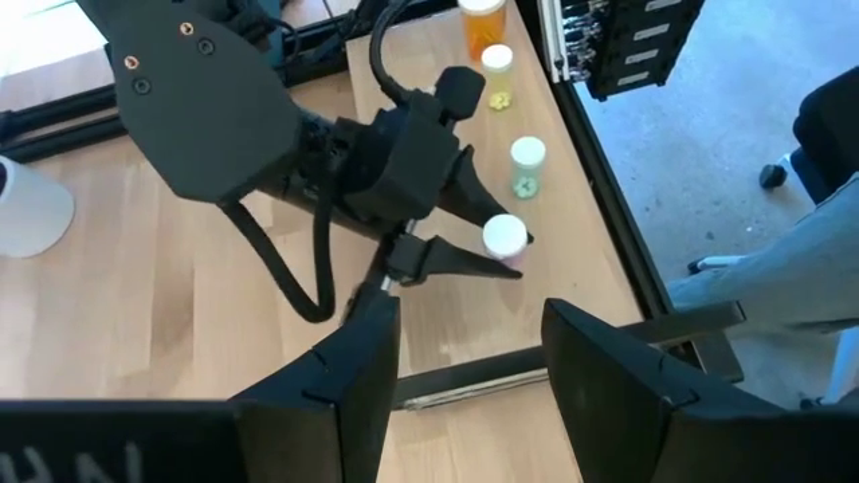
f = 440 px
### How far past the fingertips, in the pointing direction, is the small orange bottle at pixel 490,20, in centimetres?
About 36.7 centimetres

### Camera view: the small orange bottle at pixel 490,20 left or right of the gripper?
Right

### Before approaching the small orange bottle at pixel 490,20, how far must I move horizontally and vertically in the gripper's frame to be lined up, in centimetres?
Right by 4.3 centimetres; up by 11.7 centimetres

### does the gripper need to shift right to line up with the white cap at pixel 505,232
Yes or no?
Yes

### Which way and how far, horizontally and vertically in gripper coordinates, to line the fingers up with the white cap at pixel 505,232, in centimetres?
Right by 3.3 centimetres; down by 2.8 centimetres

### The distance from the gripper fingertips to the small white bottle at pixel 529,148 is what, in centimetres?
About 25.8 centimetres

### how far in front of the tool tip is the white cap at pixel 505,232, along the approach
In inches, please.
About 6.2 inches

